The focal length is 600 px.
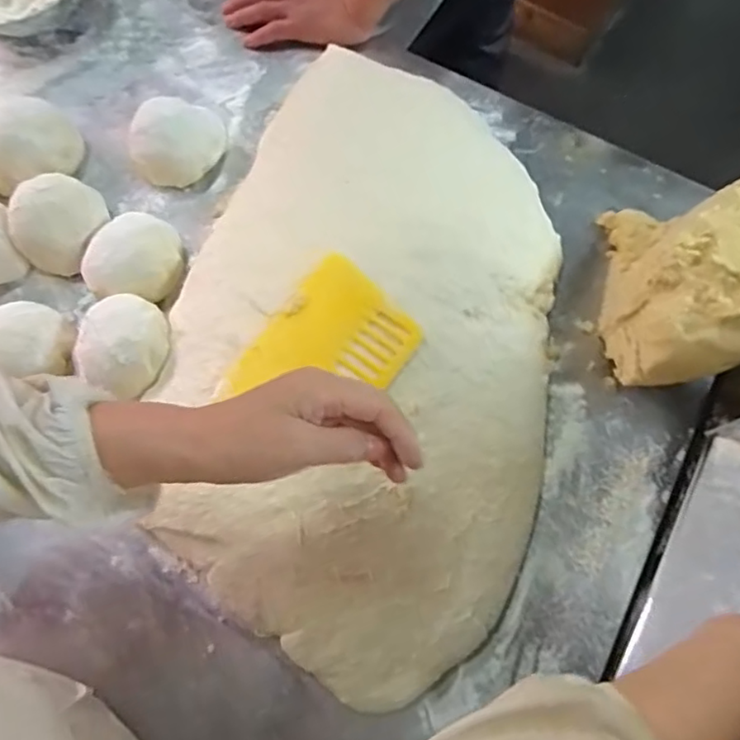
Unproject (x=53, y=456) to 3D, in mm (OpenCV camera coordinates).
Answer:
(-168, 46, 317)

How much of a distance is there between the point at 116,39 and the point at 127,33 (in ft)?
0.051

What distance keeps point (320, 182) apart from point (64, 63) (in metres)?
0.377

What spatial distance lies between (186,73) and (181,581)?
568mm

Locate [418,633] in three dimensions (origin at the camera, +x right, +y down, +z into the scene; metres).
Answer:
(0.039, 0.213, 0.482)

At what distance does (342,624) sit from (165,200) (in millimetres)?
467

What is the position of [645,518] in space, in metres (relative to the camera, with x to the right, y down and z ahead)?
(0.255, 0.137, 0.554)

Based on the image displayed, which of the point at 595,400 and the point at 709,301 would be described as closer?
the point at 709,301

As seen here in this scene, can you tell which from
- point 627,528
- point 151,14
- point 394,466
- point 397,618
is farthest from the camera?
point 151,14

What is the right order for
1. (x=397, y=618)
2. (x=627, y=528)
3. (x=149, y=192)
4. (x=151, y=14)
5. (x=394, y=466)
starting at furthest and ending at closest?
(x=151, y=14) > (x=149, y=192) > (x=627, y=528) > (x=397, y=618) > (x=394, y=466)

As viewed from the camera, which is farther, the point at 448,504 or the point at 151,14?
the point at 151,14

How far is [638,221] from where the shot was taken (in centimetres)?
63.2

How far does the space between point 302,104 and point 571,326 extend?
37.6 centimetres

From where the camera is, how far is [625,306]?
565mm

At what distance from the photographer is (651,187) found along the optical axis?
2.209ft

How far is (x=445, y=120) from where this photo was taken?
0.632 meters

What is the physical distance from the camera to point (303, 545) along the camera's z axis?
18.99 inches

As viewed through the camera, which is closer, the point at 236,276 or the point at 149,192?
the point at 236,276

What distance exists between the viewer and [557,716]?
31.0 centimetres

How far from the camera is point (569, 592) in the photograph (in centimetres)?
52.9

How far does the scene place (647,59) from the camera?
1830mm

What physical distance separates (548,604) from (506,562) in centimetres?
6.3

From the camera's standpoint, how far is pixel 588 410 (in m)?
0.586
